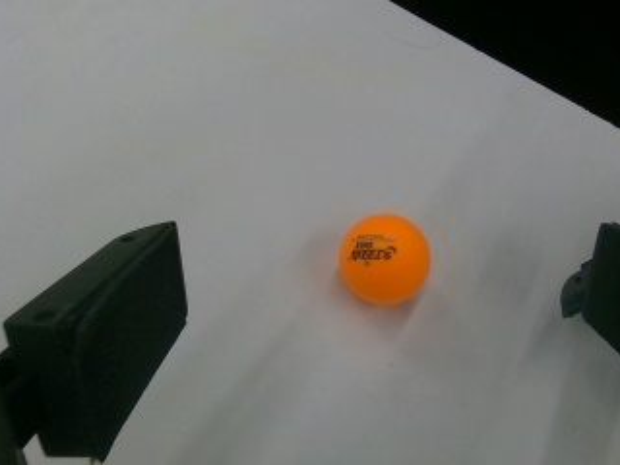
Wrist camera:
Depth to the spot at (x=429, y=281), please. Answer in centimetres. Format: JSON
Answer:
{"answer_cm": 20.7}
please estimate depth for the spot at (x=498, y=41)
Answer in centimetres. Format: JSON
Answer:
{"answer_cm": 38.8}
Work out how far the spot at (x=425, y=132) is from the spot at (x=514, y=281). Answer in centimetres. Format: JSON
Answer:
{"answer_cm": 10.9}
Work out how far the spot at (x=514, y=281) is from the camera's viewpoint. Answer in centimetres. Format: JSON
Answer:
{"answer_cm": 21.6}
